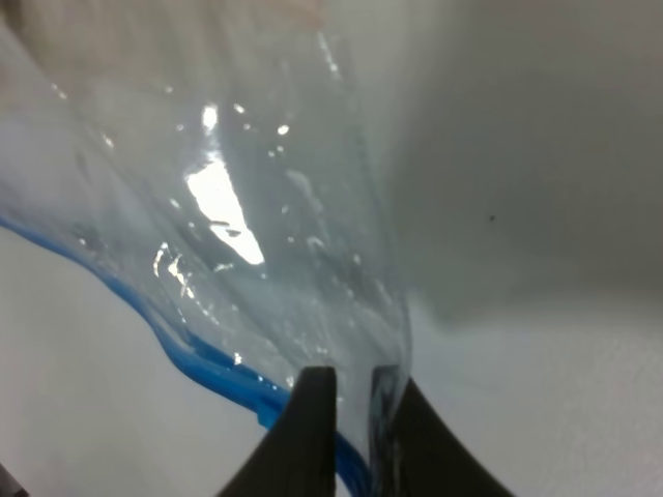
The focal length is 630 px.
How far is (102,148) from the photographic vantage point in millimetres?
209

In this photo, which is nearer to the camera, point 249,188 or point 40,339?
point 249,188

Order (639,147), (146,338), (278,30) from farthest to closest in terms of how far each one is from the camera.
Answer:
(146,338), (278,30), (639,147)

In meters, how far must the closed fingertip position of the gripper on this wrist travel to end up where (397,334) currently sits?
0.035

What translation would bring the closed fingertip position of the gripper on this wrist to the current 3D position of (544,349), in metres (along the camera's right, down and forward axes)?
(0.039, -0.010, 0.005)

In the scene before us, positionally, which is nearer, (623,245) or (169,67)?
(623,245)

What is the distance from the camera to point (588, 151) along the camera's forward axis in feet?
0.348

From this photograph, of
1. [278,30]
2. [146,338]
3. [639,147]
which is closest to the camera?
[639,147]

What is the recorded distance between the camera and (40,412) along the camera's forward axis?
0.353 meters

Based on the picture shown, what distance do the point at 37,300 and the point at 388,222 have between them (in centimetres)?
21.7

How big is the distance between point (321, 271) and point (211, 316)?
55 mm

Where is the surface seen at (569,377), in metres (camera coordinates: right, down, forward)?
(0.046, 0.025, 0.124)

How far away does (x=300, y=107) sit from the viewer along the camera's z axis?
0.146m

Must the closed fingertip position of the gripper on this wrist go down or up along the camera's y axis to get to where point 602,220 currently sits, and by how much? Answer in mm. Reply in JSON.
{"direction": "up", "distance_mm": 35}

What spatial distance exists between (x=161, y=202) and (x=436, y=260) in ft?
0.328

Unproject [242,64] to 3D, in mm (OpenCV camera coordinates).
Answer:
(-22, -44, 152)

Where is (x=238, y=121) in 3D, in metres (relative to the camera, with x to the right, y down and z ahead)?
(-0.024, -0.033, 0.161)

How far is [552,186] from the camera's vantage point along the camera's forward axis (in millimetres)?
112

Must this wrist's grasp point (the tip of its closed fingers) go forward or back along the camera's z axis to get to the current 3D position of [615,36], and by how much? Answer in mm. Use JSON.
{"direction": "back", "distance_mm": 24}

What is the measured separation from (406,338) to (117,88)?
0.115m

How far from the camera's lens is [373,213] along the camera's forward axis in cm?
14.2

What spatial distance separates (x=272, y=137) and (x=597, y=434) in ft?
0.319

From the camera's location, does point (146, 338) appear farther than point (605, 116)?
Yes

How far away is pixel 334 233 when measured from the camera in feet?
0.502

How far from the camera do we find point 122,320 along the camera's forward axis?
0.808 ft

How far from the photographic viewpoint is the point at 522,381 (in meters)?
0.132

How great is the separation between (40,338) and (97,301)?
0.256 ft
